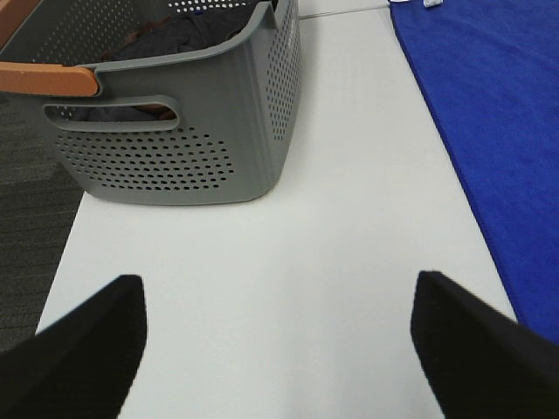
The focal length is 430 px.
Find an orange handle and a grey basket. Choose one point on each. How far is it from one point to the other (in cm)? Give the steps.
Orange handle: pixel (33, 78), depth ≈ 33.5 cm
Grey basket: pixel (231, 92), depth ≈ 34.6 cm
Difference in the image plane ≈ 15.1 cm
Depth difference = 34.6 − 33.5 = 1.1 cm
Straight-line distance = √(difference in the image plane² + depth difference²) = √(15.1² + 1.1²) = 15.1 cm
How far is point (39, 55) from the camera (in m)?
0.456
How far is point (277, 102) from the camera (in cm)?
43.6
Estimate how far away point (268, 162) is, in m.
0.442
